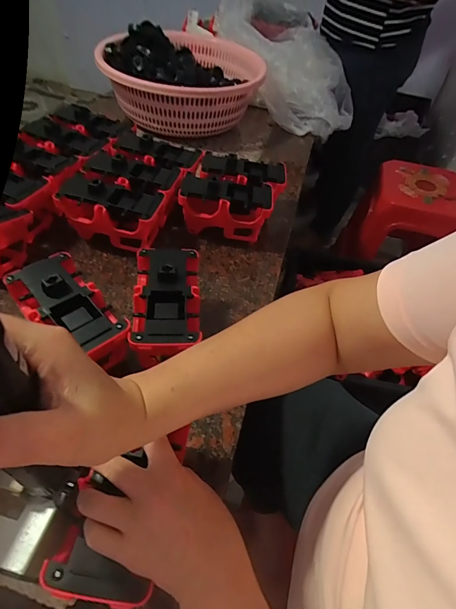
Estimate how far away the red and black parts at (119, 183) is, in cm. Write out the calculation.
Edge pixels: (145, 134), (85, 239)
Real size: about 20.8 cm
Size in the image = sqrt((145 - 85)^2 + (239 - 134)^2) = 121 px
Focal length: about 360 px
Depth = focal length * real size / size in the image = 360 * 20.8 / 121 = 61.9 cm
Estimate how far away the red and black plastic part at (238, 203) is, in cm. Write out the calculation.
Edge pixels: (179, 189), (274, 204)
Real size: about 17.1 cm
Size in the image = sqrt((274 - 179)^2 + (204 - 189)^2) = 96 px
Depth = focal length * real size / size in the image = 360 * 17.1 / 96 = 64.1 cm
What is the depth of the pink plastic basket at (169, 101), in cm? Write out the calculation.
Edge pixels: (94, 51), (264, 80)
Real size: about 41.6 cm
Size in the image = sqrt((264 - 94)^2 + (80 - 51)^2) = 172 px
Depth = focal length * real size / size in the image = 360 * 41.6 / 172 = 87.1 cm
